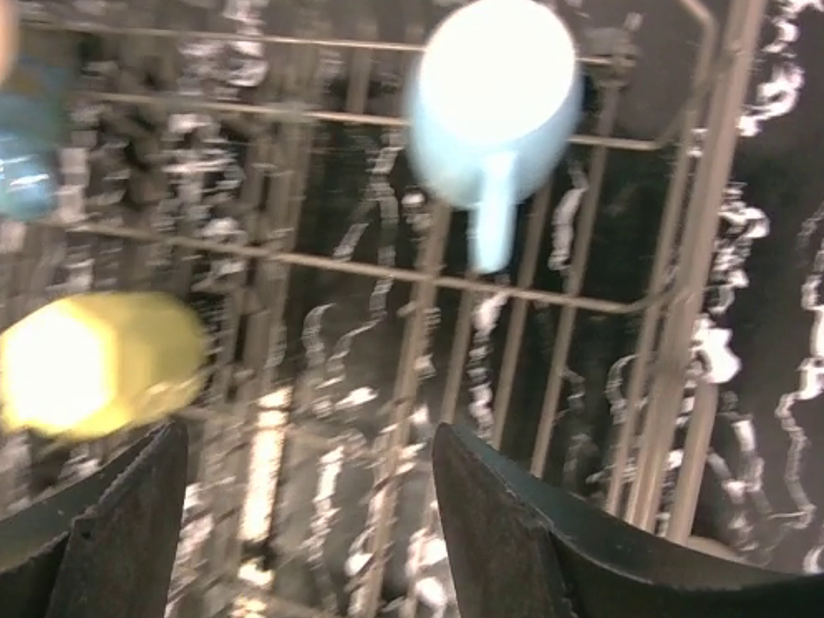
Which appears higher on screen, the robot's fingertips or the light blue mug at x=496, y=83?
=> The light blue mug at x=496, y=83 is higher in the shot.
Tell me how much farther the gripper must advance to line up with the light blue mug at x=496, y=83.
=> I'd say 17.2 cm.
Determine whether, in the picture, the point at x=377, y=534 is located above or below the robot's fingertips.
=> In the picture, the point at x=377, y=534 is below the robot's fingertips.
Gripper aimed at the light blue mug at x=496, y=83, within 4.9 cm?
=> No
